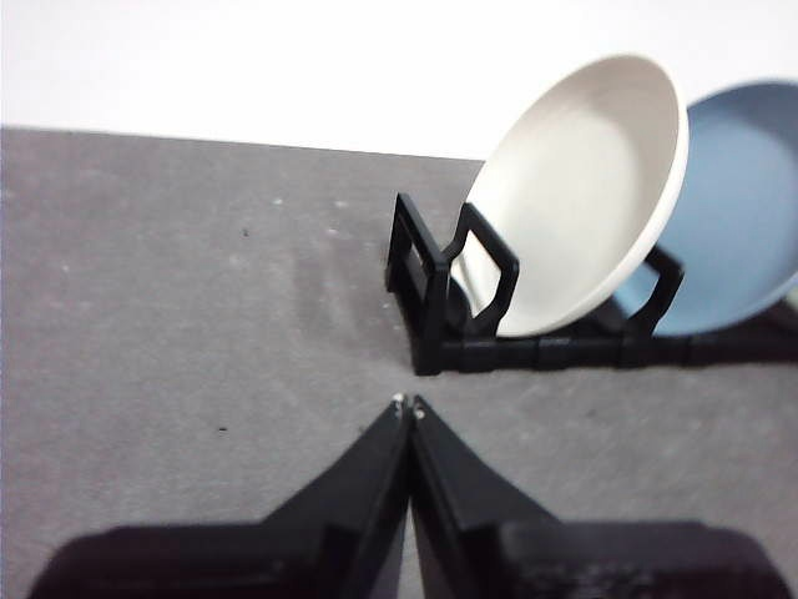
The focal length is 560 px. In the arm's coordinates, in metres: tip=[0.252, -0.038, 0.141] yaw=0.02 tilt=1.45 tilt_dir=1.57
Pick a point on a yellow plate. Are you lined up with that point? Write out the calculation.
Yellow plate: at (580, 192)
Going straight down, the gripper lands: below the picture
Offset right in the picture ≈ 0.126 m
Offset up in the picture ≈ 0.284 m
Picture right, in the arm's axes = (cos(yaw), sin(yaw)) = (cos(0.02), sin(0.02)) = (1.000, 0.020)
Picture up, in the arm's axes = (-sin(yaw), cos(yaw)) = (-0.020, 1.000)
Move = offset right * picture right + offset up * picture up = 0.126 * (1.000, 0.020) + 0.284 * (-0.020, 1.000) = (0.120, 0.287) m
Target = tip + move = (0.252, -0.038) + (0.120, 0.287) = (0.372, 0.249) m
Distance to move = sqrt(0.120^2 + 0.287^2) = 0.311 m
Lined up (within 0.02 m)? 0.311 >= 0.02, so no
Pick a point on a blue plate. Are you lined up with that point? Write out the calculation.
Blue plate: at (736, 212)
Going straight down, the gripper lands: below the picture
Offset right in the picture ≈ 0.245 m
Offset up in the picture ≈ 0.290 m
Picture right, in the arm's axes = (cos(yaw), sin(yaw)) = (cos(0.02), sin(0.02)) = (1.000, 0.020)
Picture up, in the arm's axes = (-sin(yaw), cos(yaw)) = (-0.020, 1.000)
Move = offset right * picture right + offset up * picture up = 0.245 * (1.000, 0.020) + 0.290 * (-0.020, 1.000) = (0.239, 0.295) m
Target = tip + move = (0.252, -0.038) + (0.239, 0.295) = (0.491, 0.257) m
Distance to move = sqrt(0.239^2 + 0.295^2) = 0.380 m
Lined up (within 0.02 m)? 0.380 >= 0.02, so no
